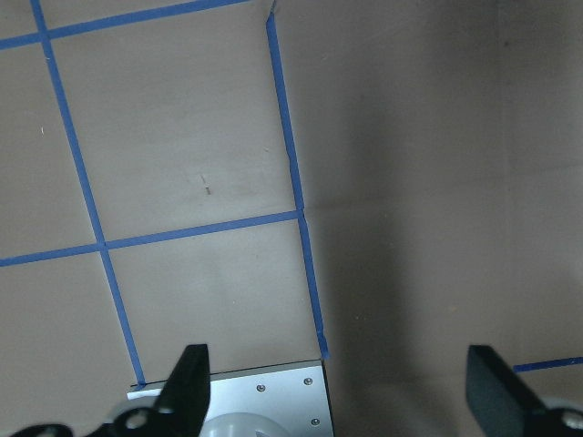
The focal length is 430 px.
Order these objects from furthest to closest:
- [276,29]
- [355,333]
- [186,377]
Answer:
1. [355,333]
2. [276,29]
3. [186,377]

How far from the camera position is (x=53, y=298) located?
0.520 metres

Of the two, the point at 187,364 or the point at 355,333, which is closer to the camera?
the point at 187,364

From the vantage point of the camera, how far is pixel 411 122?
468 millimetres

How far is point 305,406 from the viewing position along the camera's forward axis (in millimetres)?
535

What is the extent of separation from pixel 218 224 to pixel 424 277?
9.93 inches

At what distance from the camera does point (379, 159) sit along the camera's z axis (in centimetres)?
47.8

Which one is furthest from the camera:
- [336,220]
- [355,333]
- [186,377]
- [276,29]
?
[355,333]

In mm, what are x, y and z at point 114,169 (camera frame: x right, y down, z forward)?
(-210, -55, 482)

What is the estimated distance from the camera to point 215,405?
536 millimetres

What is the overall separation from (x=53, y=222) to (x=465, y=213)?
1.576 ft

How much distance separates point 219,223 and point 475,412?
399 millimetres

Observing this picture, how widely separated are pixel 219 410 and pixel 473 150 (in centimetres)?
43.8

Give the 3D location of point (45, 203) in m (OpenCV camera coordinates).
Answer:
(-0.295, -0.017, 0.492)

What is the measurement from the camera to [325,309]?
20.49 inches

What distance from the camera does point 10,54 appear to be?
0.452 m

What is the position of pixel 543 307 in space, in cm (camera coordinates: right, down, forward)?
(29.7, 10.9, 51.6)

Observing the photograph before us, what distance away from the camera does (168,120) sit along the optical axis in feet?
1.537

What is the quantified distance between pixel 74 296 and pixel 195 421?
473mm

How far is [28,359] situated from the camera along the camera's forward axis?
1.772 ft

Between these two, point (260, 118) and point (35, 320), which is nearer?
point (260, 118)

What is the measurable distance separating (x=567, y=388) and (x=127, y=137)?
24.43 inches

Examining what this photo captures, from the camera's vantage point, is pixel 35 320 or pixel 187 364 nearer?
pixel 187 364
